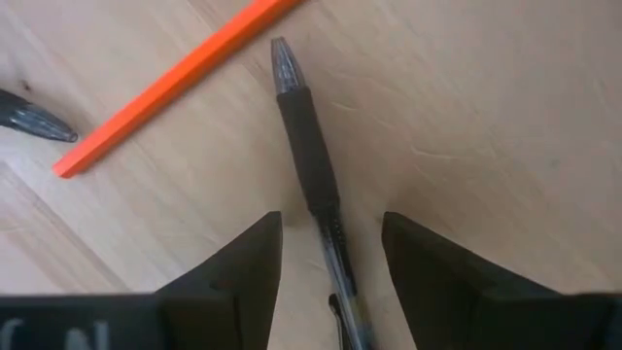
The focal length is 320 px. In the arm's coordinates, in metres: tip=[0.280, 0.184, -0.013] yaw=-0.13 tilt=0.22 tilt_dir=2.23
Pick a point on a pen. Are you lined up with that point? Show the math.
Pen: at (309, 160)
Spot straight below the gripper: (343, 227)
Error right in the picture ≈ -0.011 m
Error up in the picture ≈ 0.025 m
Picture right, in the arm's axes = (cos(yaw), sin(yaw)) = (cos(-0.13), sin(-0.13)) = (0.992, -0.130)
Picture up, in the arm's axes = (-sin(yaw), cos(yaw)) = (0.130, 0.992)
Move = error right · picture right + error up · picture up = -0.011 · (0.992, -0.130) + 0.025 · (0.130, 0.992) = (-0.008, 0.026) m
New position = tip + move = (0.280, 0.184) + (-0.008, 0.026) = (0.272, 0.210) m
Length of the move = √((-0.008)² + 0.026²) = 0.027 m
Lined up (within 0.02 m)? 0.027 ≥ 0.02, so no
